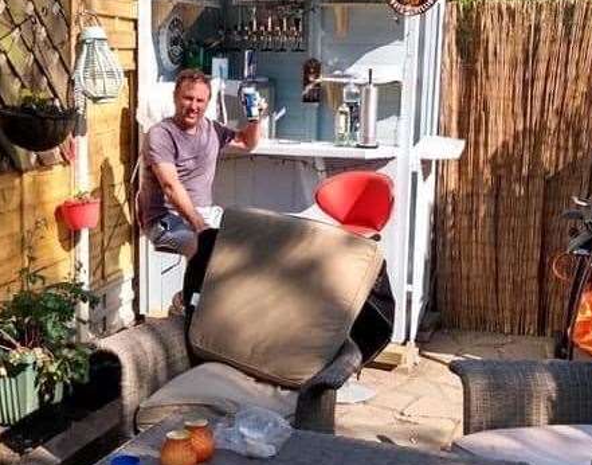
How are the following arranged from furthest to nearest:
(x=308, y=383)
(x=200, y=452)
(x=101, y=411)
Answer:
(x=101, y=411) > (x=308, y=383) > (x=200, y=452)

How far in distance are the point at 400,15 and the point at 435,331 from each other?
1.86 m

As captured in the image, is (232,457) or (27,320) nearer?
(232,457)

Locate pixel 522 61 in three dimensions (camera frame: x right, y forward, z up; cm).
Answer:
(124, 551, 94)

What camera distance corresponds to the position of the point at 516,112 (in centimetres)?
558

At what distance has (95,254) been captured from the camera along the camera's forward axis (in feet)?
17.3

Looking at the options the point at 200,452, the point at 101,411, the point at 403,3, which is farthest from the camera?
the point at 403,3

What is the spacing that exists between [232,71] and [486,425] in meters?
3.20

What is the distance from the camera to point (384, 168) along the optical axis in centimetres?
510

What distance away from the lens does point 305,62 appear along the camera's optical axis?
5.66 meters

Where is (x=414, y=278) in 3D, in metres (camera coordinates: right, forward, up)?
(0.63, 5.28, -0.25)

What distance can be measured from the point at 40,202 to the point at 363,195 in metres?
1.56

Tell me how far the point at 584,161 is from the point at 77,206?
2.77 m

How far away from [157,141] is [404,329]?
67.1 inches

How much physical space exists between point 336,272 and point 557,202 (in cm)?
242

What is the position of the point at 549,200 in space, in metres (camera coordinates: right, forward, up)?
(1.42, 5.62, 0.18)

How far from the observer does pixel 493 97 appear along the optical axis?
559 centimetres

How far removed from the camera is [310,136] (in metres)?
5.83

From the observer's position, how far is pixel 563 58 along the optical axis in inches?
214

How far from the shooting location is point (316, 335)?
11.5 ft

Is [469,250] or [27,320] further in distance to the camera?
[469,250]

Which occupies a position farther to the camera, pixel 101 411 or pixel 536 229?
pixel 536 229

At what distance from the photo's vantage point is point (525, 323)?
5765 millimetres
